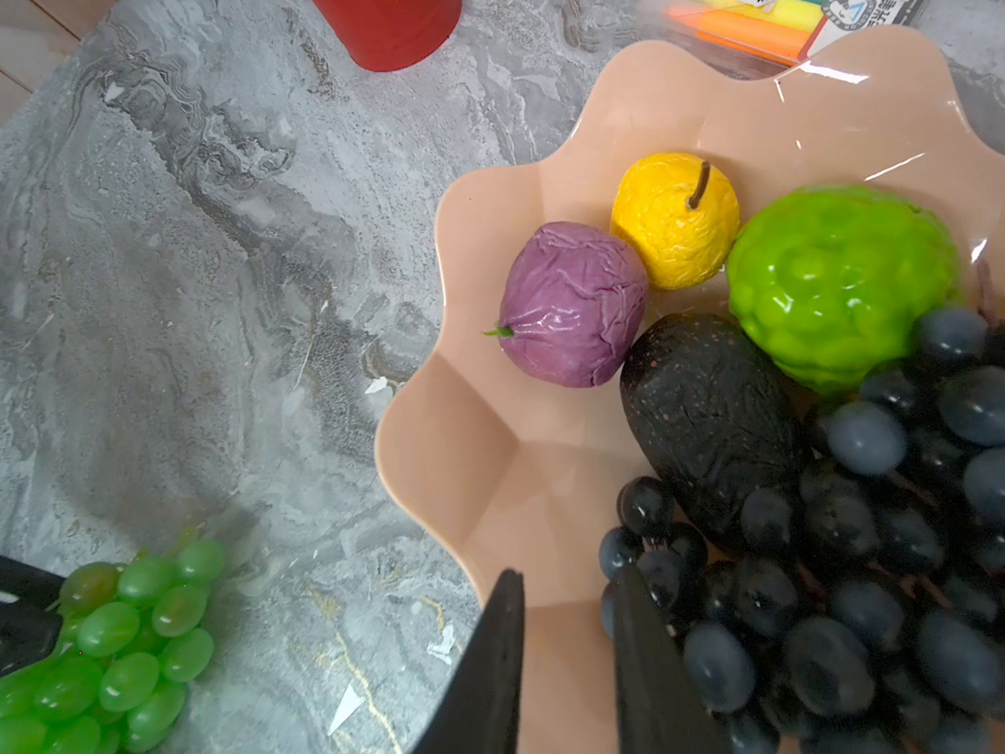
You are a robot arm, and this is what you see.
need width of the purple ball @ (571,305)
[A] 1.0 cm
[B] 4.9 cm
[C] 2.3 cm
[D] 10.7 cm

B

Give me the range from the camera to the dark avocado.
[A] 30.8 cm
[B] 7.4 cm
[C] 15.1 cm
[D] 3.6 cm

C

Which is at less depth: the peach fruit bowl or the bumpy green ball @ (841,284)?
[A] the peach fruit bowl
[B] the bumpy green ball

B

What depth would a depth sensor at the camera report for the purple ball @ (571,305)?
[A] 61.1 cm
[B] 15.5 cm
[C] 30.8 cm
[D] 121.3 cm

B

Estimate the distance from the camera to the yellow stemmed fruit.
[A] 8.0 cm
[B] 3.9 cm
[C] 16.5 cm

C

